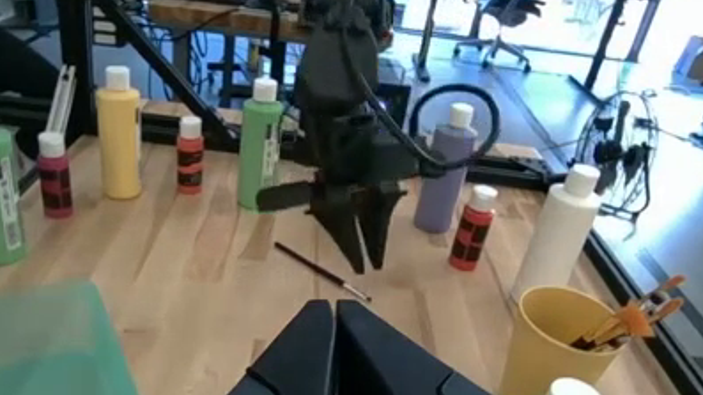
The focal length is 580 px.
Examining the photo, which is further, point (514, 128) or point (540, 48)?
point (540, 48)

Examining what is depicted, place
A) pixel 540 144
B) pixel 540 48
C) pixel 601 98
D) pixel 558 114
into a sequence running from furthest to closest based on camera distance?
pixel 540 48
pixel 601 98
pixel 558 114
pixel 540 144

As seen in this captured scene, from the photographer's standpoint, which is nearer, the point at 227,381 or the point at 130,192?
the point at 227,381

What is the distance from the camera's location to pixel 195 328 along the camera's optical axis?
52.4 cm

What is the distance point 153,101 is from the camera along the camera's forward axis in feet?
3.251

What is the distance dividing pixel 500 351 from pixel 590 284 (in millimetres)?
205

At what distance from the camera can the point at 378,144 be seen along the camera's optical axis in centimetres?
50.2

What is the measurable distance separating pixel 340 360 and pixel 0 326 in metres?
0.458

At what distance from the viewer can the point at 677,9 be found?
467.2cm

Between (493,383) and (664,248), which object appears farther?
(664,248)

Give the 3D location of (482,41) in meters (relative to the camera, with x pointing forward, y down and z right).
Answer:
(4.676, -1.198, 0.999)

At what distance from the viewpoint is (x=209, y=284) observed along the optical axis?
23.15 inches

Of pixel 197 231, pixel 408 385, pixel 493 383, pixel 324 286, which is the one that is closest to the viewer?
pixel 408 385

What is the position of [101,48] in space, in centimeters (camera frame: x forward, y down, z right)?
(91.6, -24.3, -40.8)

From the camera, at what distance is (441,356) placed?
550mm

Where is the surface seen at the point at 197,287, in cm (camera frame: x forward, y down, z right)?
(57.8, 9.3, -15.9)

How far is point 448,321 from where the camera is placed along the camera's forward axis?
603 millimetres

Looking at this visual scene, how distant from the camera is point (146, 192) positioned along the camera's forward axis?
73.6 centimetres

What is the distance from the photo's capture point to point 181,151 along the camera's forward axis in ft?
2.367

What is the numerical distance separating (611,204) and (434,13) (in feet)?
7.438

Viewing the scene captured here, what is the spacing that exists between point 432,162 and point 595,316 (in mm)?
189

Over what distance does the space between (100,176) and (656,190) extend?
122.31 inches

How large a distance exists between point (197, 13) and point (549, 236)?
58.02 inches
